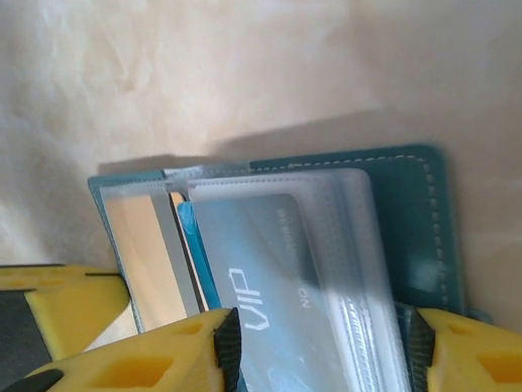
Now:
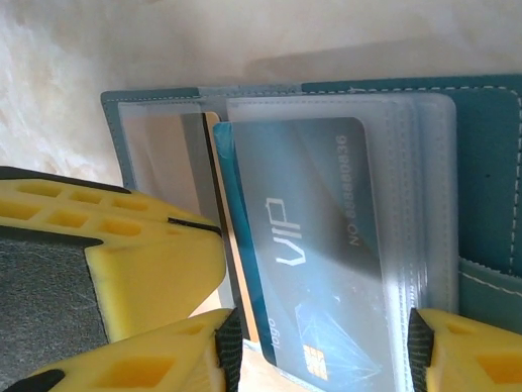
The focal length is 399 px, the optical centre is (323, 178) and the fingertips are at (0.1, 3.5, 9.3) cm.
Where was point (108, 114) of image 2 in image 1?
[95, 197]
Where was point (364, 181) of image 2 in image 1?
[305, 248]
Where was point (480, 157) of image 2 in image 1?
[403, 218]
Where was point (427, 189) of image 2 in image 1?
[357, 252]
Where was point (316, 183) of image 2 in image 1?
[267, 252]
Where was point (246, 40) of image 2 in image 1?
[207, 123]
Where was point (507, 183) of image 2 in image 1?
[429, 240]
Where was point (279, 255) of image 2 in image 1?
[246, 321]
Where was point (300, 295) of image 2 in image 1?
[270, 358]
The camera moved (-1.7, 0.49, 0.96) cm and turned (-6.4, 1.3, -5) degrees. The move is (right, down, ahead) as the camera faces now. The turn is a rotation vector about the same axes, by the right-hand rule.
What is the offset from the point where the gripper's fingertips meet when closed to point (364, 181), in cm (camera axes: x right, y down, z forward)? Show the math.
Match in image 1: (305, 248)
Lens distortion: small
Without the rotation = (305, 248) rotated by (6.4, -1.3, 5) degrees = (292, 201)
Disparity in x = 292 - 364 = -72 px
Pixels from centre = 292 - 323 = -31 px
Depth = (focal length * move right - pixels from centre * move ahead) / disparity = (399 * (-1.7) - (-31) * 0.96) / (-72) = (-678.3 - (-29.76)) / (-72) = -648.54 / (-72) = 9.0 cm
Right of the camera = (x - centre x) * depth / focal length = (364 - 323) * 9.0 / 399 = 0.9 cm
Down from the camera = (y - centre y) * depth / focal length = (181 - 178) * 9.0 / 399 = 0.1 cm
Offset = (right, down, depth) - fingertips = (0.9, 0.1, 9.0) - (0.1, 3.5, 9.3) = (0.8, -3.4, -0.3) cm
Would the fingertips close on that exact spot? no
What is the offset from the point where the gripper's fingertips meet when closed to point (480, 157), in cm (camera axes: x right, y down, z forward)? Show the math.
Match in image 1: (403, 218)
Lens distortion: small
Without the rotation = (403, 218) rotated by (6.4, -1.3, 5) degrees = (391, 180)
Disparity in x = 391 - 480 = -89 px
Pixels from centre = 391 - 323 = 68 px
Depth = (focal length * move right - pixels from centre * move ahead) / disparity = (399 * (-1.7) - 68 * 0.96) / (-89) = (-678.3 - 65.28) / (-89) = -743.58 / (-89) = 8.4 cm
Right of the camera = (x - centre x) * depth / focal length = (480 - 323) * 8.4 / 399 = 3.3 cm
Down from the camera = (y - centre y) * depth / focal length = (157 - 178) * 8.4 / 399 = -0.4 cm
Offset = (right, down, depth) - fingertips = (3.3, -0.4, 8.4) - (0.1, 3.5, 9.3) = (3.2, -3.9, -0.9) cm
Would the fingertips close on that exact spot? no
